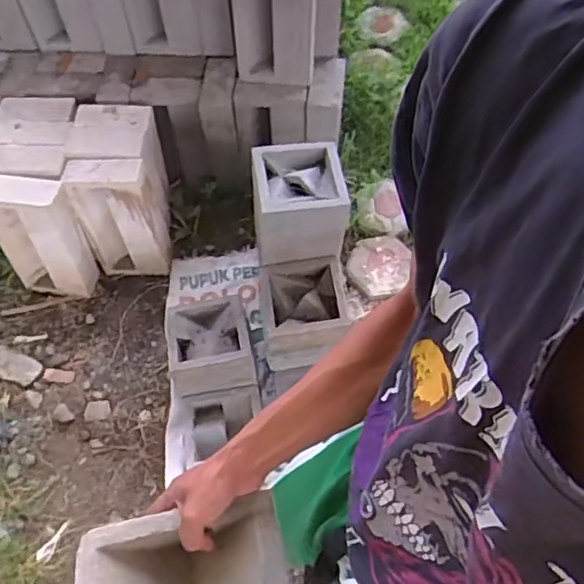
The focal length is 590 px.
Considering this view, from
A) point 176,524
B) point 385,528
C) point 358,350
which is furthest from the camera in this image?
point 176,524

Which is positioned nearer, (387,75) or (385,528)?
(385,528)

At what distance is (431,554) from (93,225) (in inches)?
56.52

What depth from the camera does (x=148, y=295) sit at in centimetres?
175.5

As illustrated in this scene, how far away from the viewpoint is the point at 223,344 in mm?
1493

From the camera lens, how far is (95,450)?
60.41 inches

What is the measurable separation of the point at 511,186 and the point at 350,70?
1.875 meters

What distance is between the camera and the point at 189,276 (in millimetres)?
1752

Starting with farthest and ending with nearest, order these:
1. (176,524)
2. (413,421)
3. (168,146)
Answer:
(168,146) > (176,524) > (413,421)

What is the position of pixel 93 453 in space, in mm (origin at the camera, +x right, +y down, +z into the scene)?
(-518, 422, 1531)

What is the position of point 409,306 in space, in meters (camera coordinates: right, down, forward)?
(0.101, 0.012, 0.504)

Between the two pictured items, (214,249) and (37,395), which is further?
(214,249)

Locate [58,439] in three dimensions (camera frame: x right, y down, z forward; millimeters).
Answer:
(-614, 388, 1540)

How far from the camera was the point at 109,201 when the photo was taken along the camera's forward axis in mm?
1549

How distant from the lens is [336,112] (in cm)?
162.0

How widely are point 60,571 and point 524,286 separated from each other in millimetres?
1415

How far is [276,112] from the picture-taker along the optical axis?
1632mm

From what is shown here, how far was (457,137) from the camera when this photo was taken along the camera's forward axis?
0.297m

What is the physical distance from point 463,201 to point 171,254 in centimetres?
151.3

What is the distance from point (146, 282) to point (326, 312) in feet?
2.158

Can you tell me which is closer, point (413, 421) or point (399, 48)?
point (413, 421)

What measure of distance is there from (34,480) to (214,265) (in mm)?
758

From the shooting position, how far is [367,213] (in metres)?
1.785
